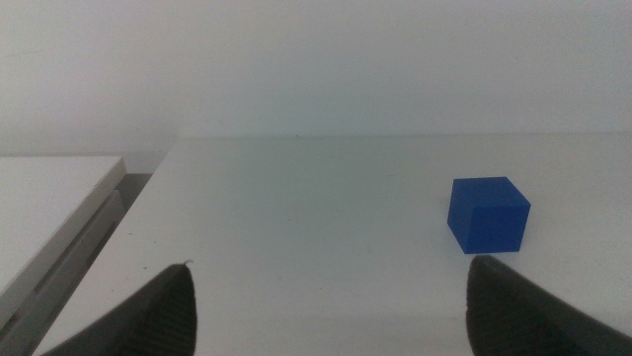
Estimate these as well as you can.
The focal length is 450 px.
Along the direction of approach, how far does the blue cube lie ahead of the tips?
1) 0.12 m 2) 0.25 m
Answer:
2)
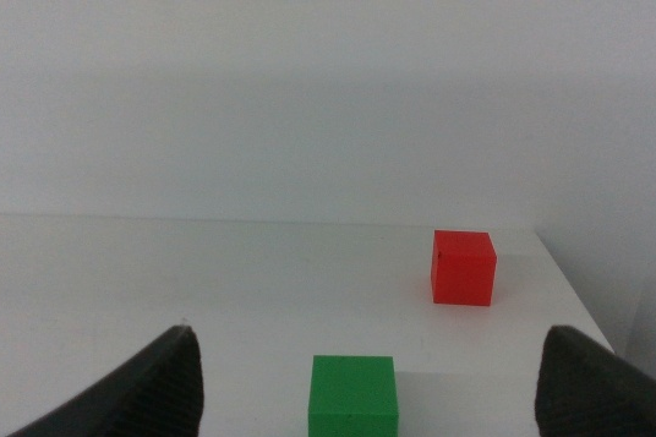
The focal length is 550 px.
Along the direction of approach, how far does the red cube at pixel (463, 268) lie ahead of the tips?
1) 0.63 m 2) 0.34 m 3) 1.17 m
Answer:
2)
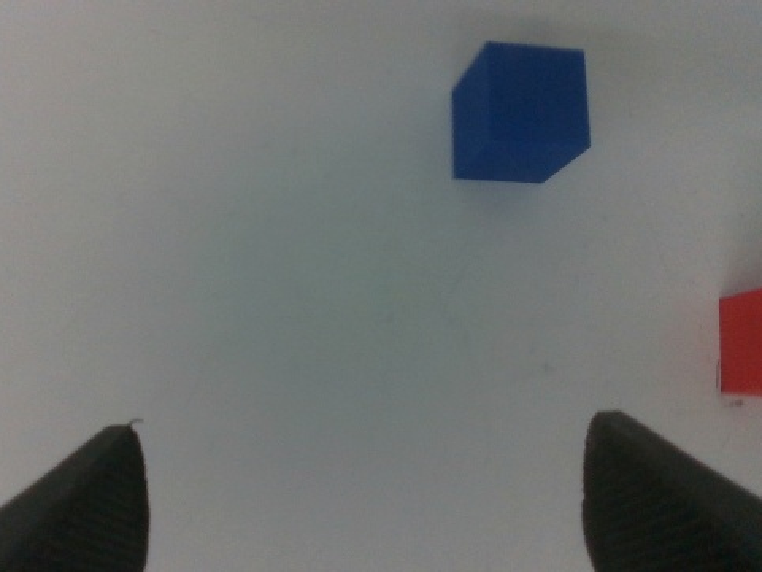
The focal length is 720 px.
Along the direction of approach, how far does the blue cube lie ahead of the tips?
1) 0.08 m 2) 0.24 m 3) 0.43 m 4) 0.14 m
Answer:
2)
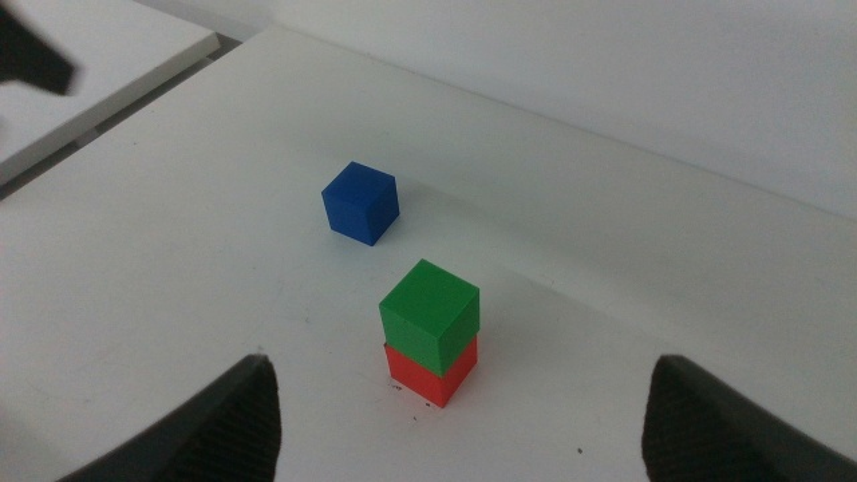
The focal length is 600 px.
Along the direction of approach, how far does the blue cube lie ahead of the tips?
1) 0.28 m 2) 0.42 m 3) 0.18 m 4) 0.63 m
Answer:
2)
